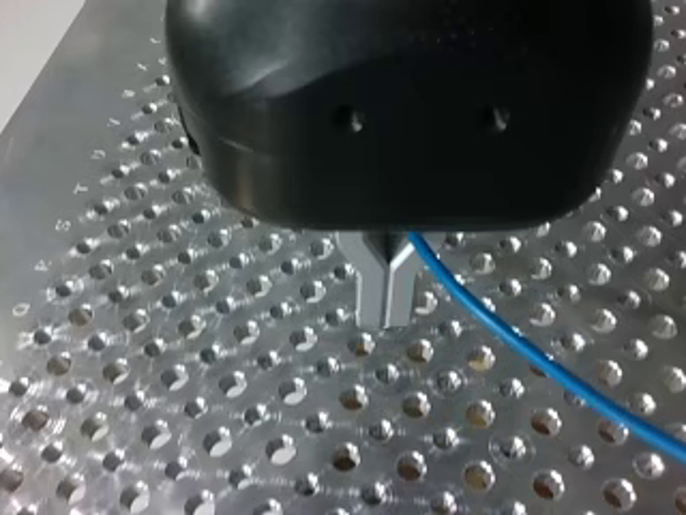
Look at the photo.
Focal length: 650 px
lens-to-surface at x=11, y=22 distance	0.389 m
lens-to-surface at x=13, y=166 distance	0.278 m
lens-to-surface at x=584, y=464 distance	0.195 m
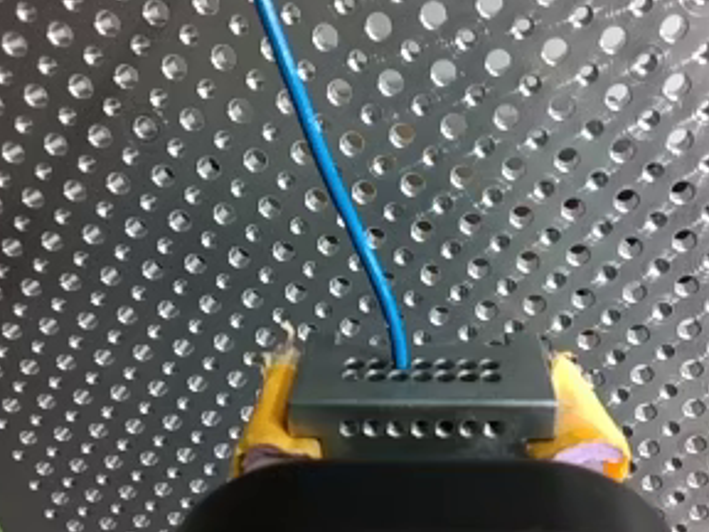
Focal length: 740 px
lens-to-surface at x=50, y=282 distance	0.342 m
lens-to-surface at x=690, y=314 distance	0.293 m
lens-to-surface at x=523, y=474 distance	0.081 m
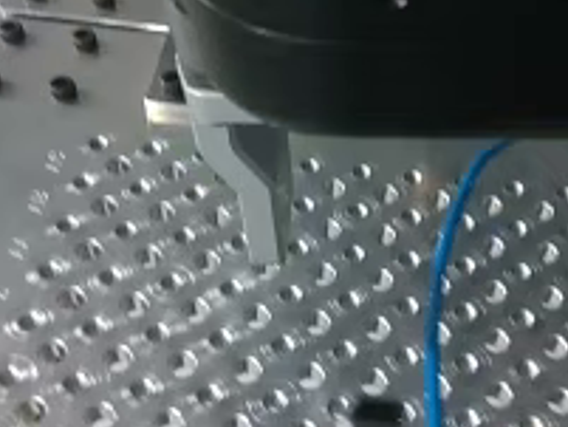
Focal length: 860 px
lens-to-surface at x=563, y=391 distance	0.269 m
lens-to-surface at x=487, y=315 distance	0.287 m
lens-to-surface at x=388, y=360 distance	0.275 m
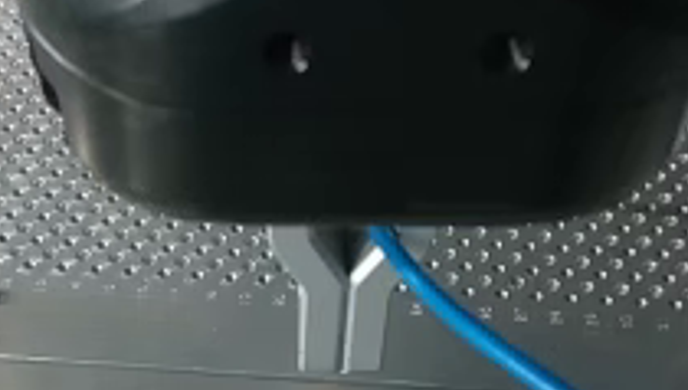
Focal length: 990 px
lens-to-surface at x=617, y=224 distance	0.639 m
lens-to-surface at x=250, y=312 distance	0.563 m
lens-to-surface at x=486, y=283 distance	0.595 m
